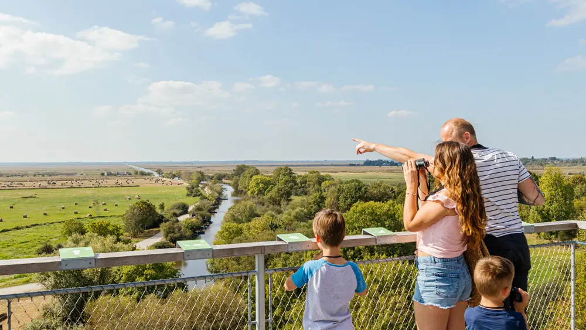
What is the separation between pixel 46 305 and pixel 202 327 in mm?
26852

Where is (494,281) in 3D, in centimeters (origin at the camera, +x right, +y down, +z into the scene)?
(112, 65, 226)

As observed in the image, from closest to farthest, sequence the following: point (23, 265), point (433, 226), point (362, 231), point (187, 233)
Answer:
1. point (23, 265)
2. point (433, 226)
3. point (362, 231)
4. point (187, 233)

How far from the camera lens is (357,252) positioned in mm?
31484

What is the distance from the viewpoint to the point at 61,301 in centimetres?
2264

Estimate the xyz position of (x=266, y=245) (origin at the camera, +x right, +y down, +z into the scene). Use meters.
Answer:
(-0.16, 0.50, 2.55)

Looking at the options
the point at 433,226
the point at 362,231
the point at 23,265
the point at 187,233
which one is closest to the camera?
the point at 23,265

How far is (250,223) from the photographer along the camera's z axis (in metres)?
49.6

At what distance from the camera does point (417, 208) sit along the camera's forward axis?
254cm

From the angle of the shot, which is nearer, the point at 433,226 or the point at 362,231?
the point at 433,226

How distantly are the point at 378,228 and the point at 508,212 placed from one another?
90 centimetres

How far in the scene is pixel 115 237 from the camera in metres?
51.5

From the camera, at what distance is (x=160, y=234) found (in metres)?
72.6

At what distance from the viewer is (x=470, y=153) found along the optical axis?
7.71ft

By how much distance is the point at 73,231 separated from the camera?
68.1 meters

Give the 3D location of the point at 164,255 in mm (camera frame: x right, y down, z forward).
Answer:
(-725, 509, 2285)

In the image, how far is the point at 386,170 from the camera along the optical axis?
7612 centimetres

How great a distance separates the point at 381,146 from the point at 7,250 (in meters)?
89.9

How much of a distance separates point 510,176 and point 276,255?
3277 cm

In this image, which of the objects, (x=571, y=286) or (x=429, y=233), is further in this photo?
(x=571, y=286)

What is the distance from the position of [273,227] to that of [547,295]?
53.9 m

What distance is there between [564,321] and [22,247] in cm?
9063

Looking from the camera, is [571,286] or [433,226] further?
[571,286]
